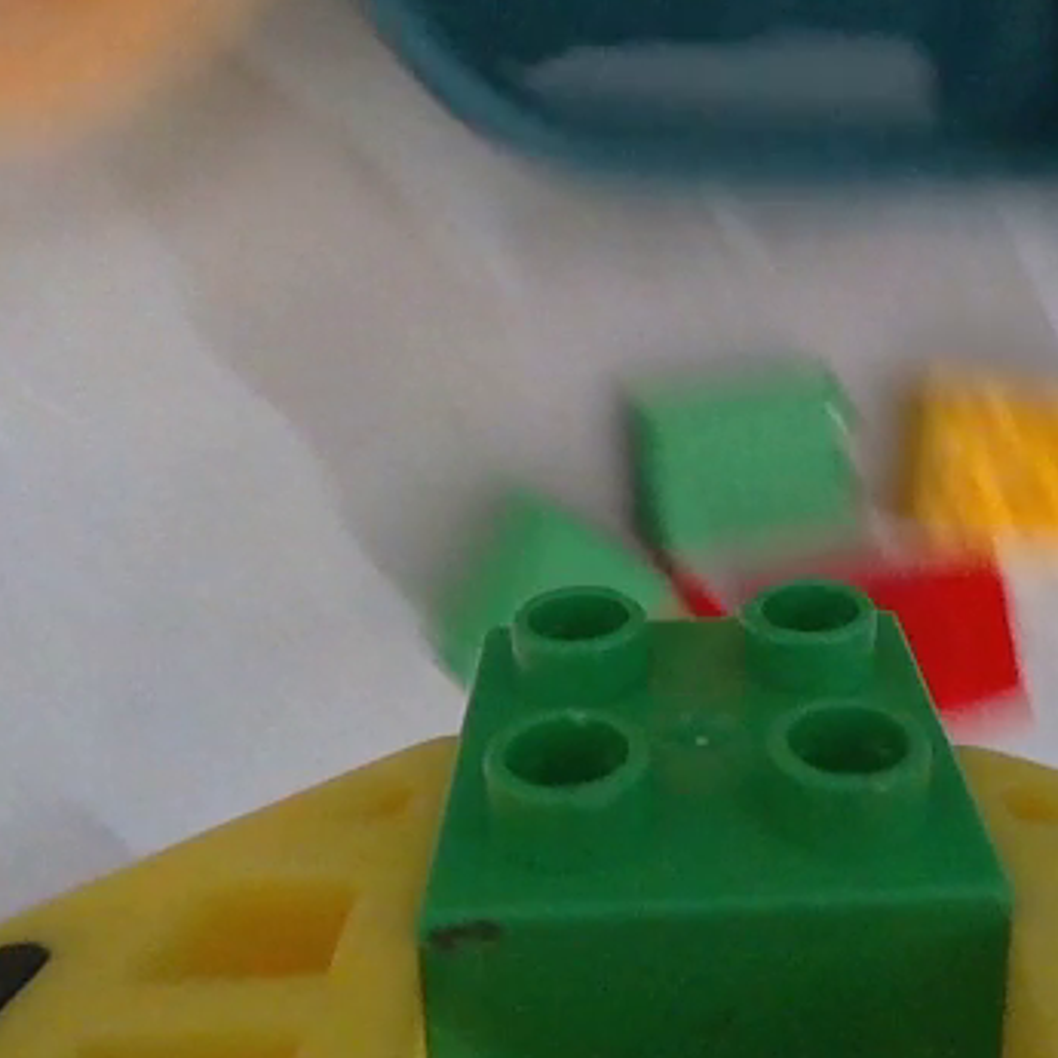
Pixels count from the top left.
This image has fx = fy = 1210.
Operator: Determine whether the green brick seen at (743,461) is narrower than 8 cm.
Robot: Yes
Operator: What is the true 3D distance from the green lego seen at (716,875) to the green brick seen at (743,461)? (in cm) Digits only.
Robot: 16.9
